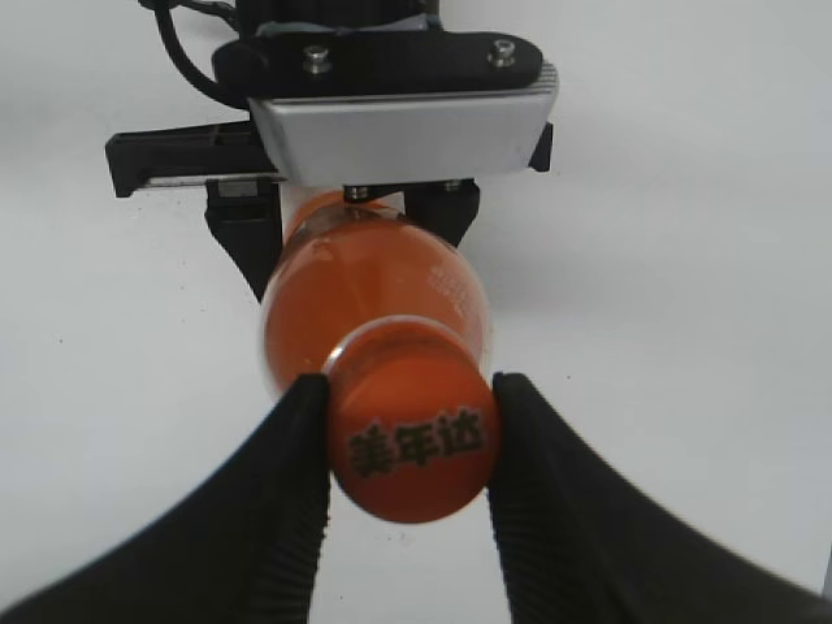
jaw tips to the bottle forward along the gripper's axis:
1.8 cm
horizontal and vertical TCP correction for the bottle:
left by 0.7 cm and up by 1.6 cm
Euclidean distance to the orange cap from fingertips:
2.2 cm
